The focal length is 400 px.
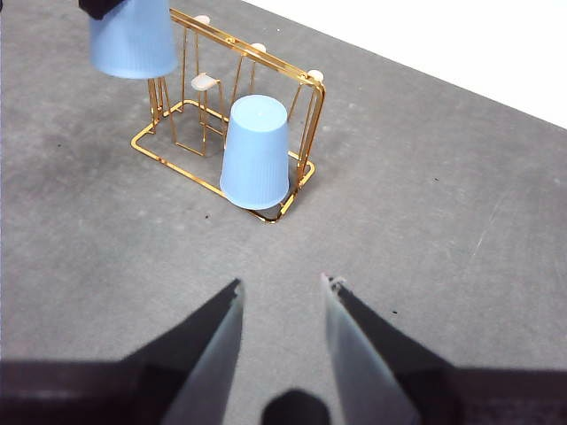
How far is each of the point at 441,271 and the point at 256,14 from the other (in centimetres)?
60.9

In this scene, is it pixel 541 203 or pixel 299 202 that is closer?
pixel 299 202

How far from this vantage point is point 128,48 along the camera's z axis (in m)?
0.341

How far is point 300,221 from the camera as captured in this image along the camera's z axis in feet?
1.654

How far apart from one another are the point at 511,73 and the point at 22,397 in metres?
0.833

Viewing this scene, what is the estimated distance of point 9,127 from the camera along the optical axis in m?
0.511

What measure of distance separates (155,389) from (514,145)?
0.750 meters

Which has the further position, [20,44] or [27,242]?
[20,44]

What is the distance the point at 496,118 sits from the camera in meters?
0.720

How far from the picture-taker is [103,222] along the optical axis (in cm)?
45.3

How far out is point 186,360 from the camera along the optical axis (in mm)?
79

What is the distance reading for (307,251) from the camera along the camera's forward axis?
1.575ft

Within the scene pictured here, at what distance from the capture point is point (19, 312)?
14.90 inches

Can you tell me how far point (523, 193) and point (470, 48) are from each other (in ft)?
0.934

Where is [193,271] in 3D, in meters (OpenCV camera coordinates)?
(-0.106, 0.066, 0.437)

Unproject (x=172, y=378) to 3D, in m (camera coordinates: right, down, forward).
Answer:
(-0.020, 0.028, 0.067)

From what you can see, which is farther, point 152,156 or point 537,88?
point 537,88
